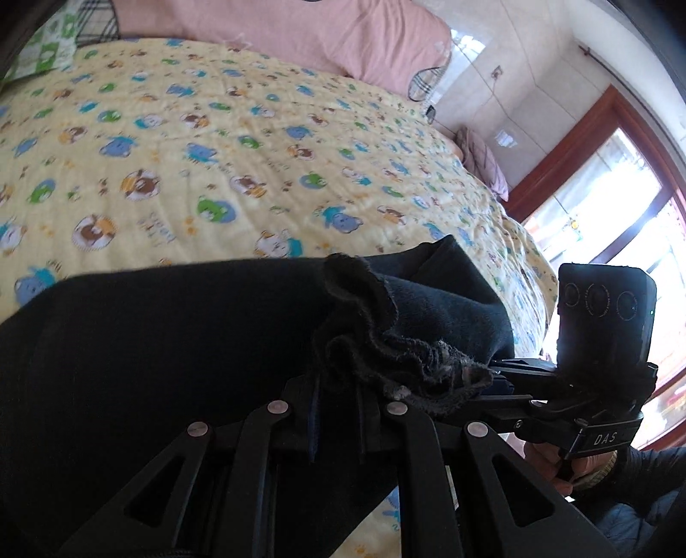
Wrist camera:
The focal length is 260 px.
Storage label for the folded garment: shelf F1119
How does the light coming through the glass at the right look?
Very bright and overexposed
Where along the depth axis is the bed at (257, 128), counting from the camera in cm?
approximately 25.1cm
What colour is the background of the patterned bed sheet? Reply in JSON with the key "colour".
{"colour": "pale yellow"}
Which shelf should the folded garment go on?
Shelf F1119
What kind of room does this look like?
A bedroom
